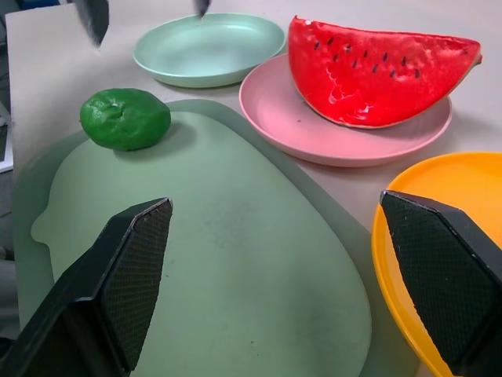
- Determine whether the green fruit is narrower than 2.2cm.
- no
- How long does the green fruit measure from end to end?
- around 7.1cm
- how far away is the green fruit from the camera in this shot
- around 24.4cm
